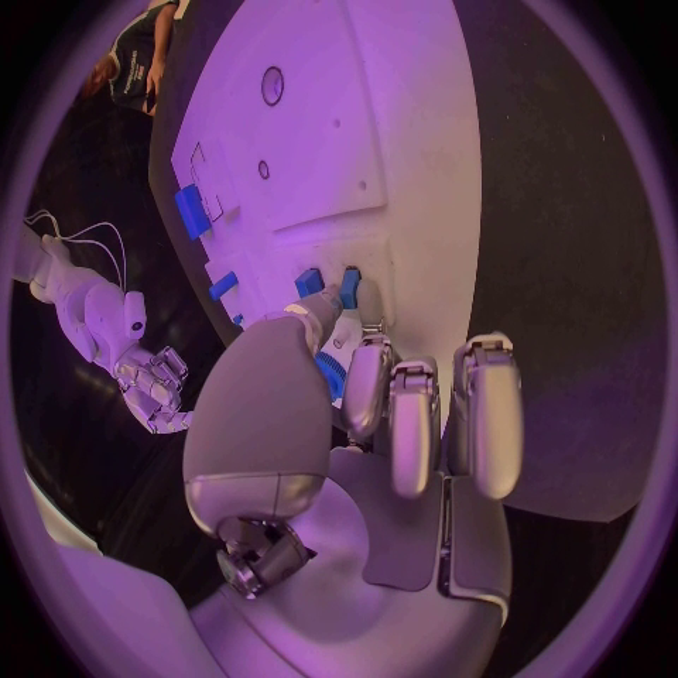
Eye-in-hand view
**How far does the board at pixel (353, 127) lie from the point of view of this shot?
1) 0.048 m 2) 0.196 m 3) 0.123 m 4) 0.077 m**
4) 0.077 m

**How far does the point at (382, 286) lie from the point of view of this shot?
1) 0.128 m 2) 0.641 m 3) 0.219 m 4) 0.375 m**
1) 0.128 m

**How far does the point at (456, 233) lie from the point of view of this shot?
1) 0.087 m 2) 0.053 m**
1) 0.087 m

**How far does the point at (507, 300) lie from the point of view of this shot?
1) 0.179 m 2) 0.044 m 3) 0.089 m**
3) 0.089 m

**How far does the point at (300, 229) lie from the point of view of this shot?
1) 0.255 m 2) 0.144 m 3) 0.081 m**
2) 0.144 m

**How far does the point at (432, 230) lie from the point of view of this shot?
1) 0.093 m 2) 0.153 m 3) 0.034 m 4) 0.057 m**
1) 0.093 m

